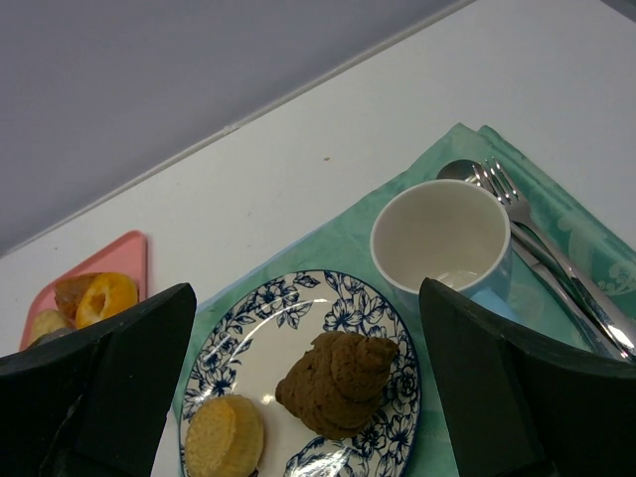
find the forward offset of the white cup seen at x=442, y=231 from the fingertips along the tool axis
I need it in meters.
0.106 meters or so.
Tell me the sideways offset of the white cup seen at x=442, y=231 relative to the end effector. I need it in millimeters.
Around 94 millimeters right.
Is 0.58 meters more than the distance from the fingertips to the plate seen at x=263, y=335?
Yes.
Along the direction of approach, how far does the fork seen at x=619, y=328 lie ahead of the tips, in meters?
0.033 meters or so.
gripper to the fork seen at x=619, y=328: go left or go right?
I'm going with right.
